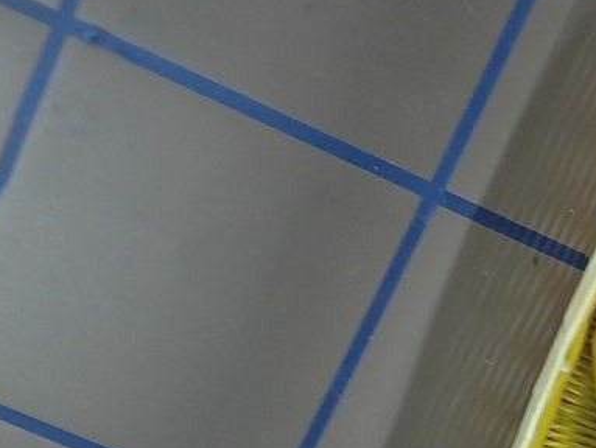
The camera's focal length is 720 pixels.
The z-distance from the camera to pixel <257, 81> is 43 centimetres.
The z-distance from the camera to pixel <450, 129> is 43 centimetres.
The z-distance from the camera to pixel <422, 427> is 45 centimetres.
